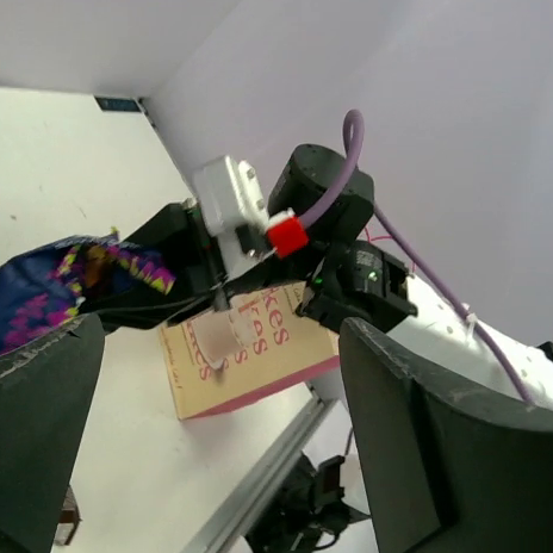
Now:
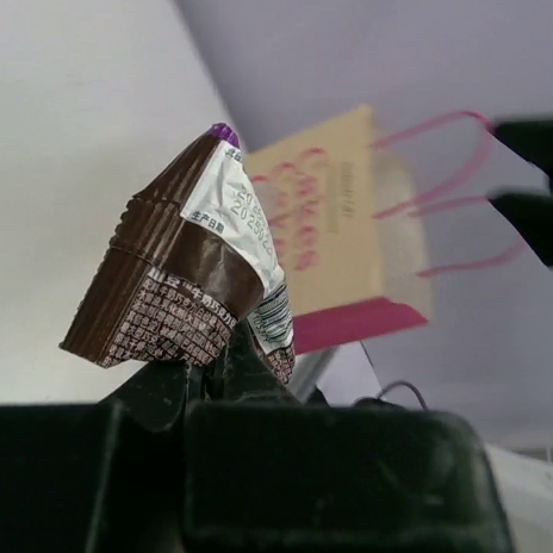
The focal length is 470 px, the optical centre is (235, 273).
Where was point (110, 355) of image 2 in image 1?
moved
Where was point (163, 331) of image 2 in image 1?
moved
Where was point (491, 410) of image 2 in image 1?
hidden
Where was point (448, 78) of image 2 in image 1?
[377, 179]
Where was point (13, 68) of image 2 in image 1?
[34, 210]
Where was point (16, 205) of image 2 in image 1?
hidden
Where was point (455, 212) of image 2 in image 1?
hidden
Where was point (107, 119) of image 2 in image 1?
hidden
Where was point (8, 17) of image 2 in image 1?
[32, 174]
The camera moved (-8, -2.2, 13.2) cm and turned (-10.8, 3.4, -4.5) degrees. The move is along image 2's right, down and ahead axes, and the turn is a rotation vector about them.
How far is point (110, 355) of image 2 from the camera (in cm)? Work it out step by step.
In image 1: it moved, so can't triangulate
Depth by eye ~ 9.8 cm
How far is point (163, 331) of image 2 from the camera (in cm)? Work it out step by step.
In image 1: it moved, so can't triangulate
Depth by eye ~ 10.1 cm
